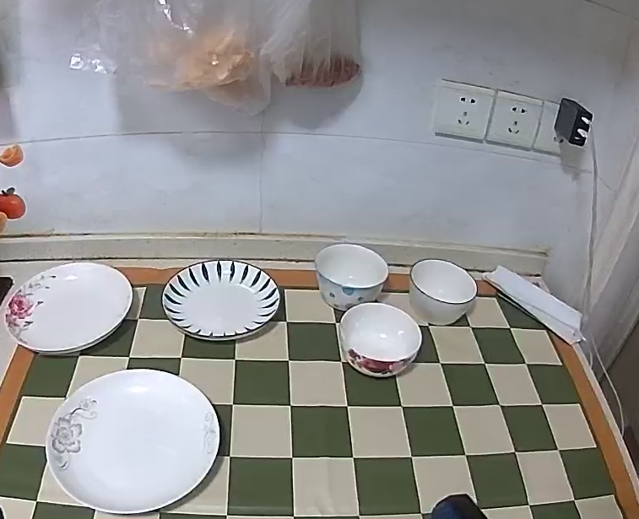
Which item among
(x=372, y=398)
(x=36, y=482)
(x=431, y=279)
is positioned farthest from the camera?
(x=431, y=279)

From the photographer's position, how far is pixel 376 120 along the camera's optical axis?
2.603ft

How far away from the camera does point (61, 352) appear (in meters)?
0.665

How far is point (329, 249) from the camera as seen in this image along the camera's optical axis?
850 mm

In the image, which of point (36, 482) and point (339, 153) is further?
point (339, 153)

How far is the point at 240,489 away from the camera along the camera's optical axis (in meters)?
0.552

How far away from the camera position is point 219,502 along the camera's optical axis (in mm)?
533

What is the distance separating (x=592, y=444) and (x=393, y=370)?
33.3 cm

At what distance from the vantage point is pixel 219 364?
706 mm

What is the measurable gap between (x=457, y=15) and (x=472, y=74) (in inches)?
3.86

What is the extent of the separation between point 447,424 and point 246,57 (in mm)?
540

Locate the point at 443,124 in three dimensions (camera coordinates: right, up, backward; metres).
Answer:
(0.205, 0.220, -0.805)

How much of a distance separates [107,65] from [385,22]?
38.9cm

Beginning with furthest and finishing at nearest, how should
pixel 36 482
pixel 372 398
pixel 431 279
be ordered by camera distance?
pixel 431 279 → pixel 372 398 → pixel 36 482

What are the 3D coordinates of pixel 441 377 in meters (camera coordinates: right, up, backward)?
(0.184, -0.166, -0.735)

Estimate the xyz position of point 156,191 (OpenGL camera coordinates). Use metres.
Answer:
(-0.267, 0.119, -0.833)

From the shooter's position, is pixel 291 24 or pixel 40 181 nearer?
pixel 291 24

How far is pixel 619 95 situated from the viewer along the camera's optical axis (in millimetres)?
778

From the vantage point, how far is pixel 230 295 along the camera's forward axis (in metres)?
0.826

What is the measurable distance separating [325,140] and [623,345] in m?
0.652

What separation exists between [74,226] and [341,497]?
25.55 inches

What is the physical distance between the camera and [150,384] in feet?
2.120

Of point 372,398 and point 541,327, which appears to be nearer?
point 372,398
